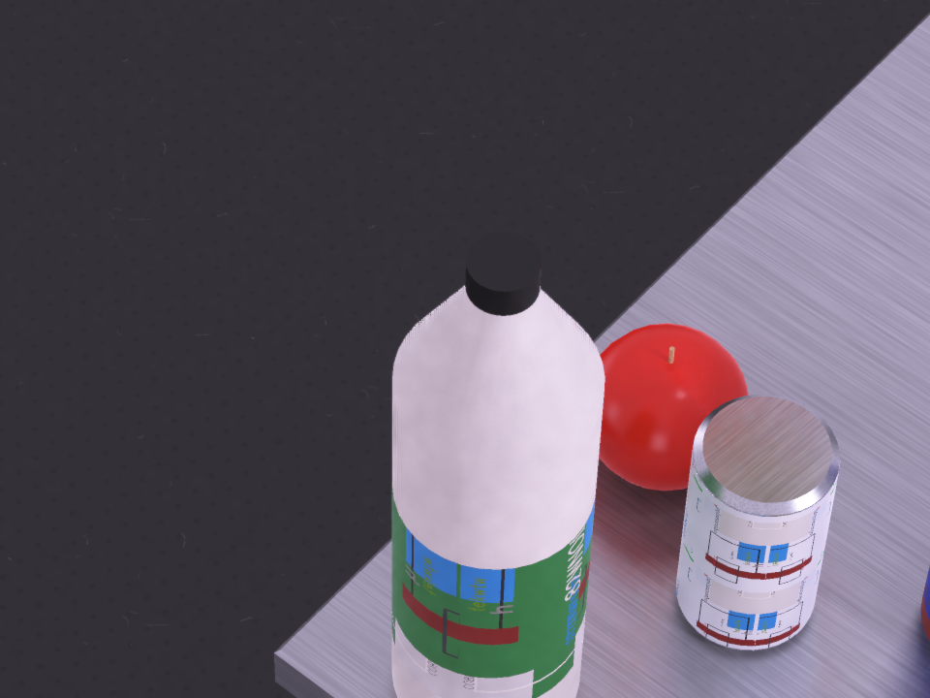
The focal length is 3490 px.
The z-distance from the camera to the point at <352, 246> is 2.90 meters.
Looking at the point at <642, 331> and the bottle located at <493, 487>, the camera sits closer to the bottle located at <493, 487>.
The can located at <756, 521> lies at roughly 1.55 meters from the camera.
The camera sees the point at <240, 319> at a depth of 2.85 meters.
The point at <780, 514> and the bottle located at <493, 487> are 0.17 meters apart.
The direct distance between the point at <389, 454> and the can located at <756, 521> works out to 1.24 meters.
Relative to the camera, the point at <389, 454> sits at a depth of 2.78 meters.
